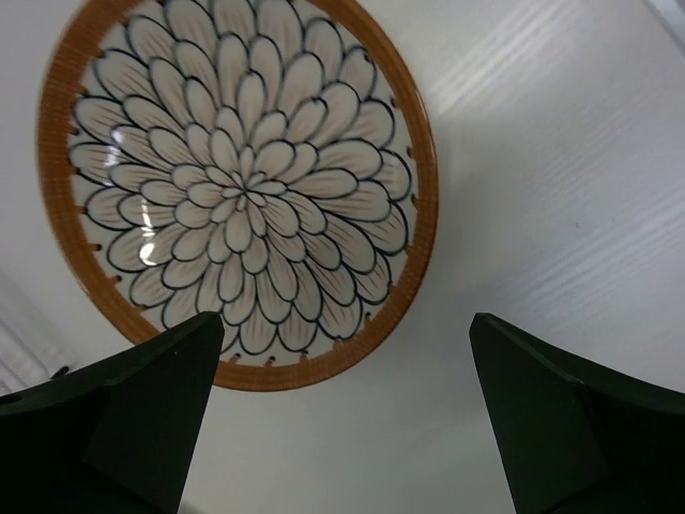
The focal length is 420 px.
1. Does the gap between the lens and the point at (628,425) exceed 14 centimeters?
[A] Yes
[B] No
[B]
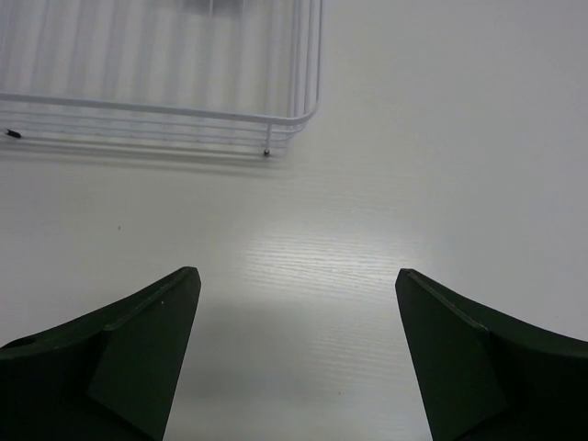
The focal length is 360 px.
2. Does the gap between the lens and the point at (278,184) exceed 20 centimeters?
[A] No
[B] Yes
[B]
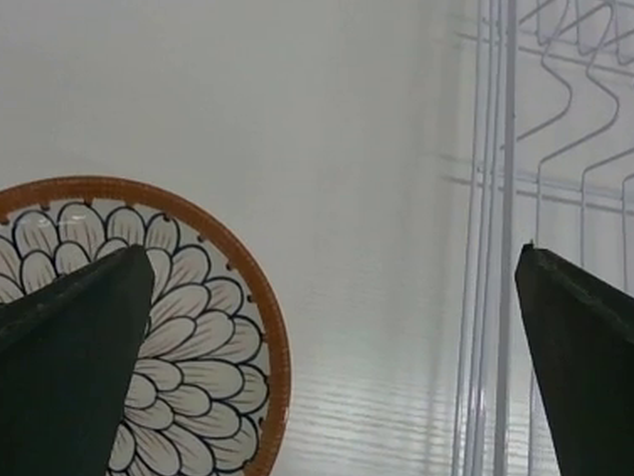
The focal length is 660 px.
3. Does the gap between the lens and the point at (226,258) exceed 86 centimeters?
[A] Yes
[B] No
[B]
